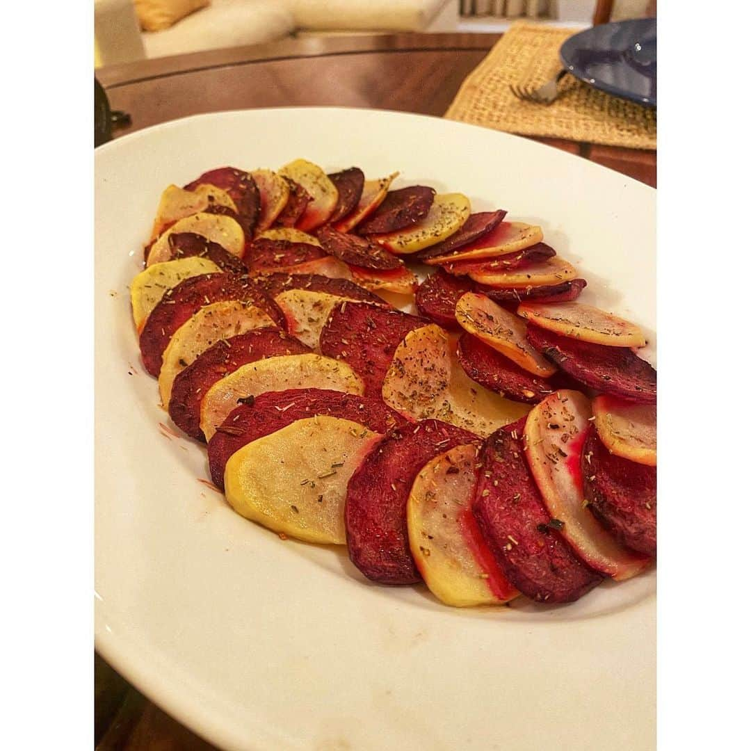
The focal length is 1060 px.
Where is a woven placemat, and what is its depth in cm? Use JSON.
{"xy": [556, 117], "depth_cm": 133.1}
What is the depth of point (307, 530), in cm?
82.3
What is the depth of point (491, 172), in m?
1.172
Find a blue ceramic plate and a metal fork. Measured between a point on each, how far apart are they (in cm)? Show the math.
Blue ceramic plate: pixel (617, 58), depth ≈ 138.3 cm
Metal fork: pixel (541, 92), depth ≈ 136.6 cm
Difference across the image ≈ 11.2 cm
Depth difference = 138.3 - 136.6 = 1.7 cm
Distance = sqrt(difference across the image^2 + depth difference^2) = sqrt(11.2^2 + 1.7^2) = 11.3 cm
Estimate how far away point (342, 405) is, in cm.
87.8
